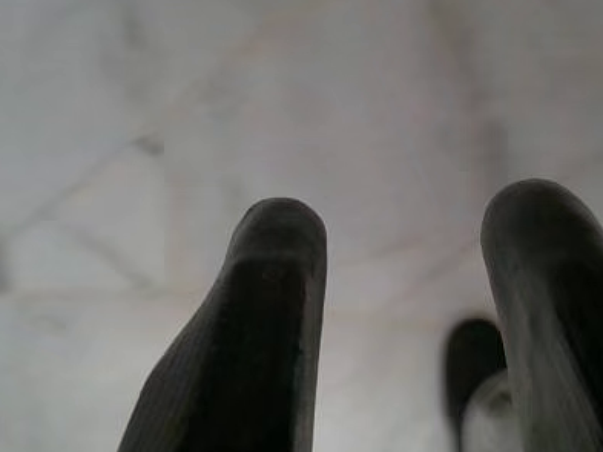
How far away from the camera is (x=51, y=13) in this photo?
2.584 ft

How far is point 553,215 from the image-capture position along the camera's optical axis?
0.085 metres

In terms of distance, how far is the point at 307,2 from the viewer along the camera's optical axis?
635 millimetres

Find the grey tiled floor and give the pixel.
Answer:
[177, 60]

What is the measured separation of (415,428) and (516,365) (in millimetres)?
574

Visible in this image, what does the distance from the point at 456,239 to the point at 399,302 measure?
0.276ft

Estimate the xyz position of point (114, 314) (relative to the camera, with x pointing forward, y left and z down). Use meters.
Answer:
(0.675, 0.192, 0.091)

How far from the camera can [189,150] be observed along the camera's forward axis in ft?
2.158

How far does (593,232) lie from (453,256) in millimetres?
537

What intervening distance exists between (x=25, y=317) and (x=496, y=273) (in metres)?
0.686

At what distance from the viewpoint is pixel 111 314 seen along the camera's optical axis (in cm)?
67.6

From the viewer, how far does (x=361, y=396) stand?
0.632m

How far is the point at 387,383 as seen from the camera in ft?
2.056

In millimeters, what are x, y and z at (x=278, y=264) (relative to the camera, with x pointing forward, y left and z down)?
(77, 3, 5)

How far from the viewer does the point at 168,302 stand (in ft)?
2.174
